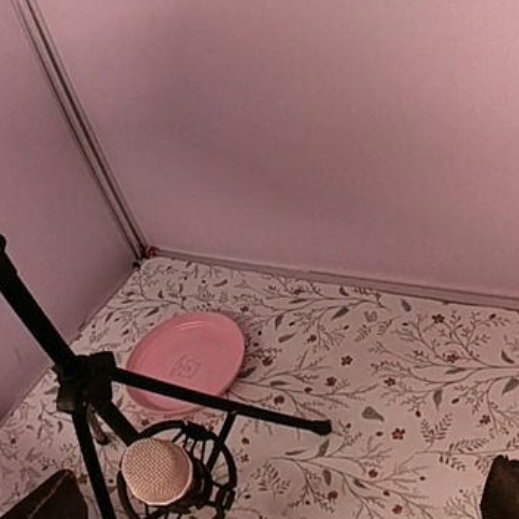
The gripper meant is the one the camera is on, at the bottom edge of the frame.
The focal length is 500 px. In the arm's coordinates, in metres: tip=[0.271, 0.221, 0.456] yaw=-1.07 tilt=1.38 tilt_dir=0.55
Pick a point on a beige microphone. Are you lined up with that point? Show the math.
Beige microphone: at (155, 466)
Going straight down, the gripper lands: below the image
Gap right in the image ≈ -0.139 m
Gap up in the image ≈ 0.118 m
Image right, in the arm's axes = (cos(yaw), sin(yaw)) = (cos(-1.07), sin(-1.07)) = (0.480, -0.877)
Image up, in the arm's axes = (-sin(yaw), cos(yaw)) = (0.877, 0.480)
Move = gap right * image right + gap up * image up = -0.139 * (0.480, -0.877) + 0.118 * (0.877, 0.480) = (0.037, 0.179) m
New position = tip + move = (0.271, 0.221) + (0.037, 0.179) = (0.308, 0.400) m
Length of the move = sqrt(0.037^2 + 0.179^2) = 0.183 m
Lined up (within 0.02 m)? 0.183 >= 0.02, so no
